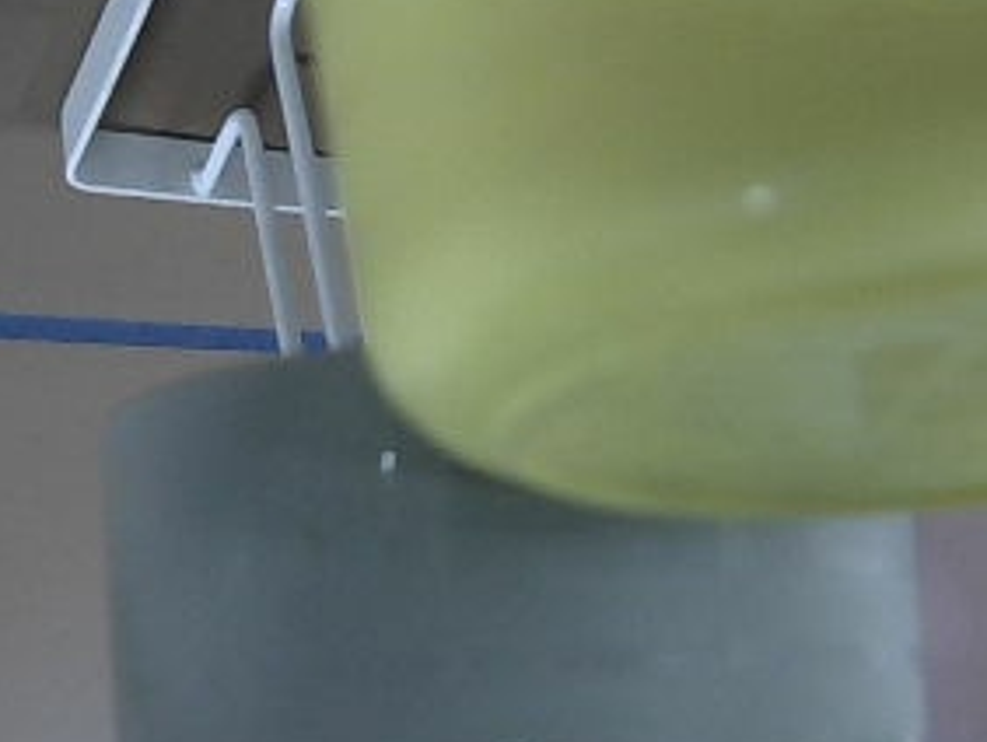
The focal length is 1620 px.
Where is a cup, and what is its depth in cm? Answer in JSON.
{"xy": [467, 733], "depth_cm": 10.6}
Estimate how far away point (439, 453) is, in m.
0.107
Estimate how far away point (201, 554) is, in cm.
11.5
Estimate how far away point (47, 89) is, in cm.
29.3
